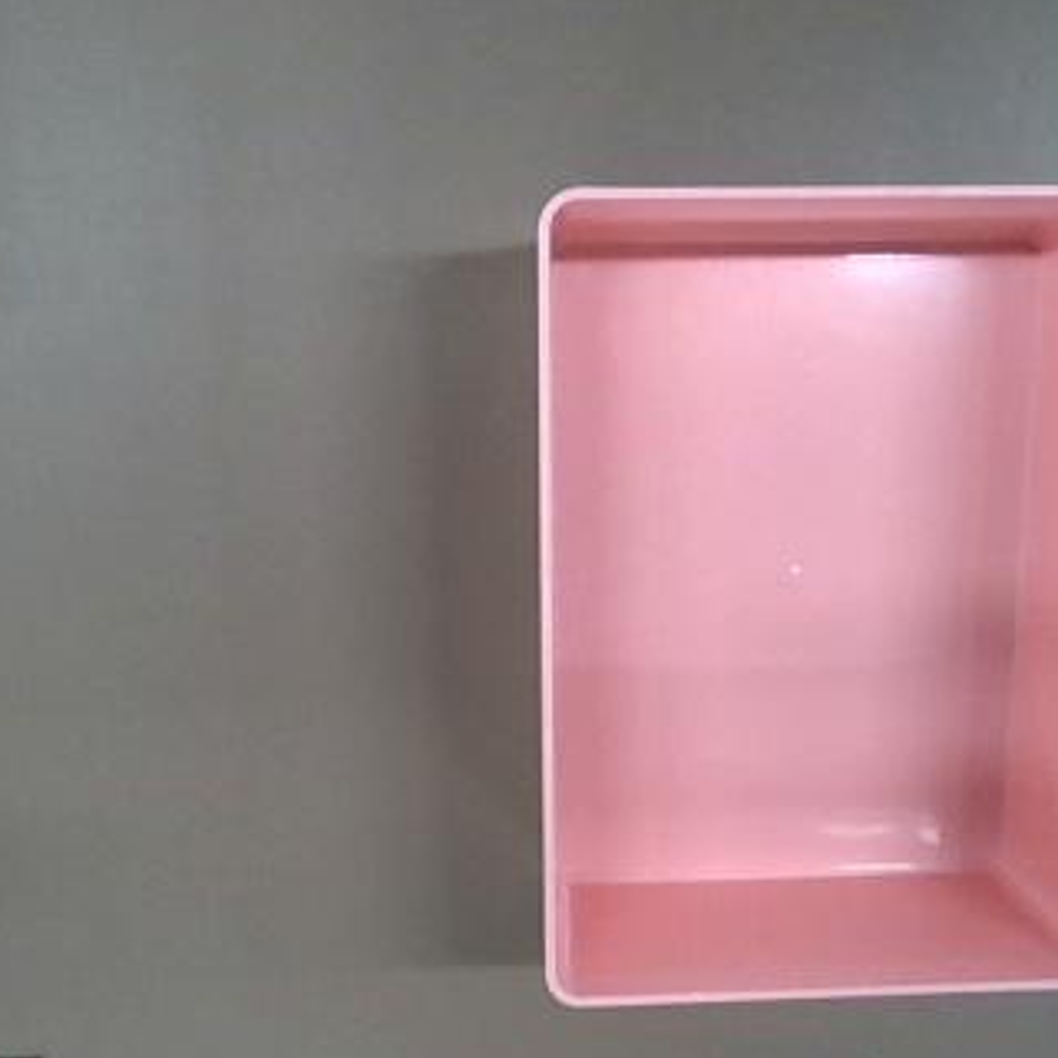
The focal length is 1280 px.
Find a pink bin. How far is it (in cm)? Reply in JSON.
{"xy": [854, 424], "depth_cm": 58.0}
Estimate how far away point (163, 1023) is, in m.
0.63
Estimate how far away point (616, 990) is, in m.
0.53
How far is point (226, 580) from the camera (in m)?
0.58
